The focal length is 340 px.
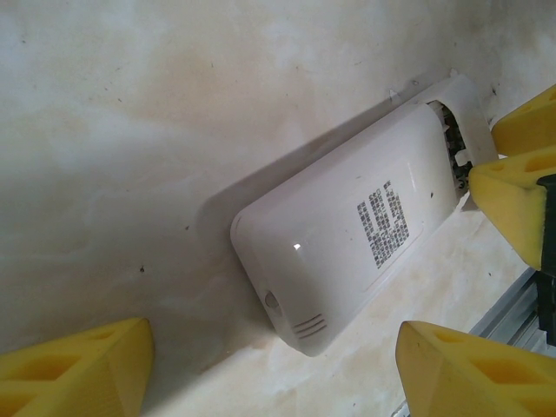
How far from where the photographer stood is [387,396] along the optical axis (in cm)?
16.1

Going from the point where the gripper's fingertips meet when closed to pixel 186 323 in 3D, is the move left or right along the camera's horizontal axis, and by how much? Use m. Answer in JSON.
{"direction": "left", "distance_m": 0.026}

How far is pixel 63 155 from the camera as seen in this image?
8.0 cm

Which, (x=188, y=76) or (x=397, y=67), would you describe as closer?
(x=188, y=76)

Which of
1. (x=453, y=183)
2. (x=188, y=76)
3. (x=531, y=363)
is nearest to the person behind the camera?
(x=531, y=363)

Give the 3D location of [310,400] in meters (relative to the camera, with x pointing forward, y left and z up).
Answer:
(0.133, -0.015, -0.074)

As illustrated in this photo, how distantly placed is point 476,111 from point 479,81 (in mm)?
51

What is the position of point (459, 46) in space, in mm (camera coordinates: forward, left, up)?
(166, -92, 81)

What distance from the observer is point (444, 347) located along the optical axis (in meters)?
0.074

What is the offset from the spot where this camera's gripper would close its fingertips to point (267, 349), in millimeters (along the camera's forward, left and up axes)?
(25, 3, -14)

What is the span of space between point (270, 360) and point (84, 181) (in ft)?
0.275

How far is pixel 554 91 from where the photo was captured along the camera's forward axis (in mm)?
147

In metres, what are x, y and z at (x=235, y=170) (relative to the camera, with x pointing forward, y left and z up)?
(0.105, 0.011, 0.012)

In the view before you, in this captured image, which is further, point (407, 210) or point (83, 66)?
point (407, 210)

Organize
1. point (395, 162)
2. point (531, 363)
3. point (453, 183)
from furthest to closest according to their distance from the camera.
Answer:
1. point (453, 183)
2. point (395, 162)
3. point (531, 363)

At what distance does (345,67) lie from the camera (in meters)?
0.126

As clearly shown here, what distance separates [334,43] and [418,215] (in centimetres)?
7.1

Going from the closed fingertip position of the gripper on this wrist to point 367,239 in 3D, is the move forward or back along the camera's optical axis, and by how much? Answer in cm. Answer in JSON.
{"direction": "forward", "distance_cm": 2.1}

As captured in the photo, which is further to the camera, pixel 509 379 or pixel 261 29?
pixel 261 29

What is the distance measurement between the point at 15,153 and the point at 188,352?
6.9 cm

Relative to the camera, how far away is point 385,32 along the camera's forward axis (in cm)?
13.6

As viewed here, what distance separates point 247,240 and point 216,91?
0.044 metres

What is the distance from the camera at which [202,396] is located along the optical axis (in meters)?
0.106

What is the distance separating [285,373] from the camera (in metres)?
0.124

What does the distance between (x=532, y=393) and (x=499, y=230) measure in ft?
0.279

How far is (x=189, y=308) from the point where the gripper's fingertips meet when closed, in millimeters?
27

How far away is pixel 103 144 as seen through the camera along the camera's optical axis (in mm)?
84
